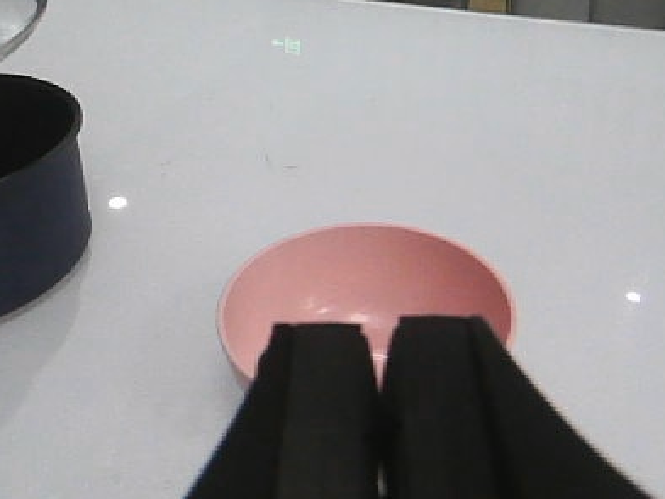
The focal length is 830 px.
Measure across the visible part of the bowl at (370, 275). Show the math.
Real size ≈ 13.5 cm
Edges: (219, 304), (509, 297)
Apparent size = √((509 − 219)² + (304 − 297)²) = 290 px
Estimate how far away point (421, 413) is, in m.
0.10
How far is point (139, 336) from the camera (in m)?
0.45
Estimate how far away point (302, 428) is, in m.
0.09
